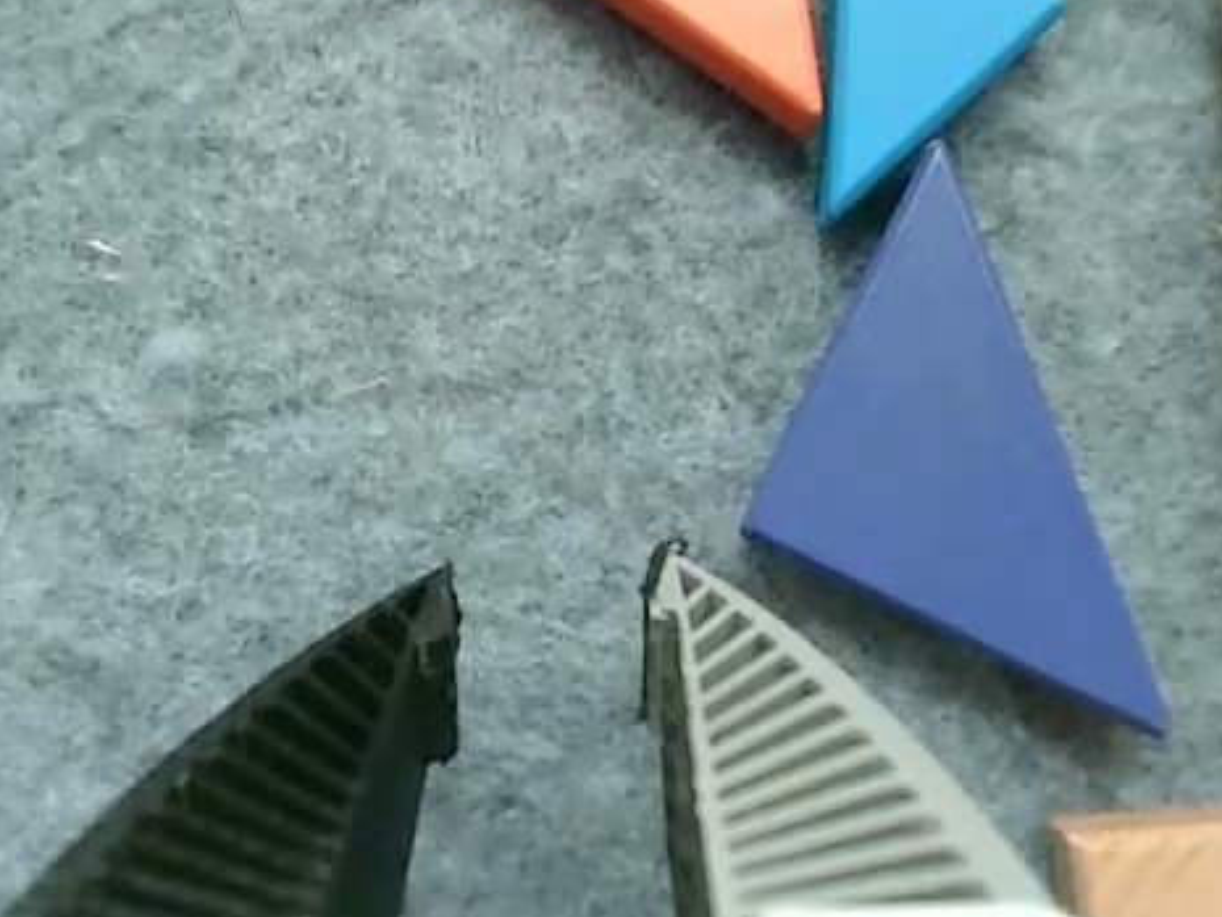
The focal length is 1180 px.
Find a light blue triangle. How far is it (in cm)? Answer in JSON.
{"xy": [936, 3], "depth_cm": 12.9}
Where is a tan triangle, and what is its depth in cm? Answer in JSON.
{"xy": [1212, 905], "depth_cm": 11.7}
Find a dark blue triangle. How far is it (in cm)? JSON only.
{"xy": [921, 482], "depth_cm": 12.4}
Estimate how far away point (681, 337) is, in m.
0.139
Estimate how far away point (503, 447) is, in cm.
14.0
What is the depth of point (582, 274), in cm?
14.1
